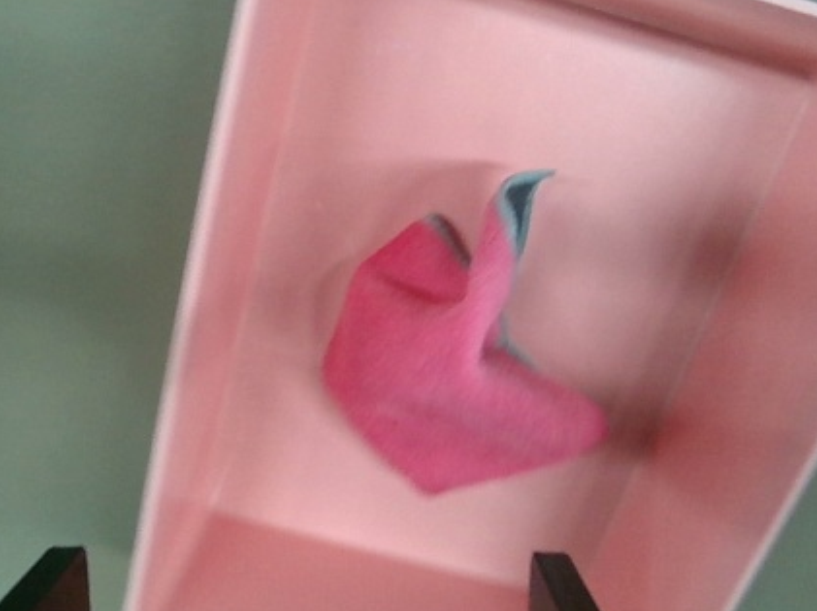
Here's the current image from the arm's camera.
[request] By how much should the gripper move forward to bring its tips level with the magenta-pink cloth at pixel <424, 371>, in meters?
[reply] 0.136 m ahead.
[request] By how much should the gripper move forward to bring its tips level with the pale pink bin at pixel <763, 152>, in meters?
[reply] 0.183 m ahead.
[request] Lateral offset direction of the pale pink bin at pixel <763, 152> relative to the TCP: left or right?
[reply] Looks like right.
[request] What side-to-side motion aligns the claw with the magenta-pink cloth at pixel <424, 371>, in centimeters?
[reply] My estimate is 3.5 cm to the right.
